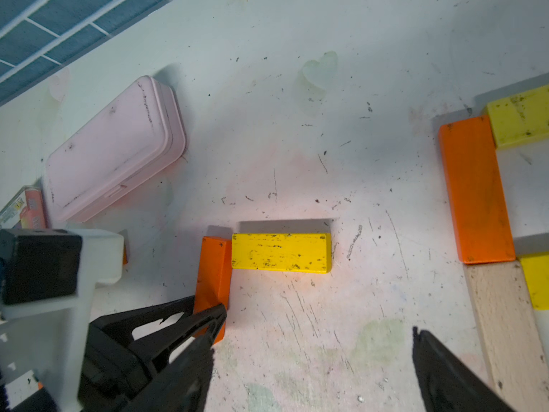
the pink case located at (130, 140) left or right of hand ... left
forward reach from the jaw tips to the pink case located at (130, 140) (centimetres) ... 19.3
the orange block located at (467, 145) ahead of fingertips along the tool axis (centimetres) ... 10.0
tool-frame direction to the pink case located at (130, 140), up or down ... up
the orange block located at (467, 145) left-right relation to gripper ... right
